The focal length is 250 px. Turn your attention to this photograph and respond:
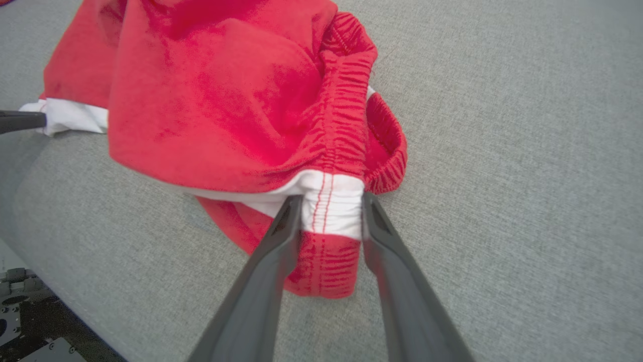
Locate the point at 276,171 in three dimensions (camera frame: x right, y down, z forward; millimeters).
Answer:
(-18, -3, 97)

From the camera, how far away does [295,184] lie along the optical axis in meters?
0.10

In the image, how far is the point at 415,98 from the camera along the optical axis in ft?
0.56

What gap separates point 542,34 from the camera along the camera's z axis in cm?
20.3

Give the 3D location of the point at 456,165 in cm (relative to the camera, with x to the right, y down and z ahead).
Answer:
(8.2, -0.9, 14.9)

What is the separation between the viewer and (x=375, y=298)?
0.13 m

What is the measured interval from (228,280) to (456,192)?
13.7 centimetres

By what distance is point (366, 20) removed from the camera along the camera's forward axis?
208mm

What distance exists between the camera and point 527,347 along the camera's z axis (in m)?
0.11

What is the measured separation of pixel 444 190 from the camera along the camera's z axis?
14.3cm

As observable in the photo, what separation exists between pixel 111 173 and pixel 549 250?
26.9cm

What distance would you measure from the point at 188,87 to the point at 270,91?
0.04 metres

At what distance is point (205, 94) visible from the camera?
0.389 feet

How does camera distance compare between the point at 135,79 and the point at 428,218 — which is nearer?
the point at 135,79

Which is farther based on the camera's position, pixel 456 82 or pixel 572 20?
pixel 572 20

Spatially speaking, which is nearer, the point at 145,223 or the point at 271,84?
the point at 271,84

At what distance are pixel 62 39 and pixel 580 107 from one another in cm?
38.7

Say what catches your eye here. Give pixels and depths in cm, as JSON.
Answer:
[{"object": "elasticated waistband", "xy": [342, 116], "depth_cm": 10.9}]
